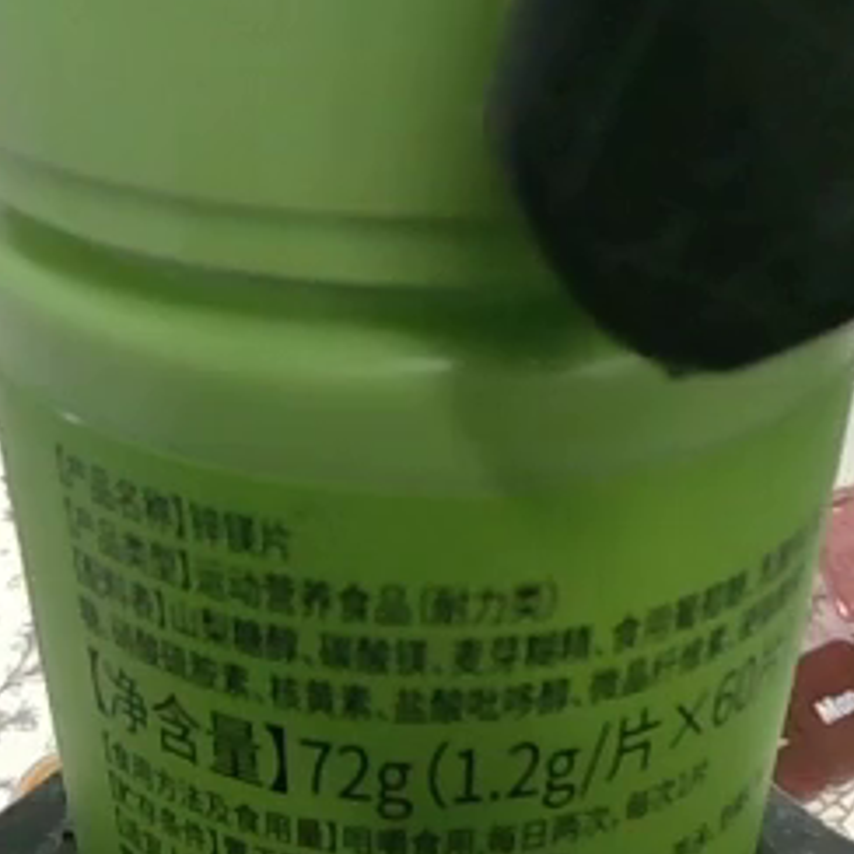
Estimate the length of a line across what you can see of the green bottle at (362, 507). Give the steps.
True span ≈ 4.5 cm
Edge pixels: (28, 565), (842, 424)
Span in the image = √((842 - 28)² + (565 - 424)²) = 826 px
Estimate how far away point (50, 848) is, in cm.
10.1
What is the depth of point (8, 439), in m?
0.073
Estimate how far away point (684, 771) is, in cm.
7.8
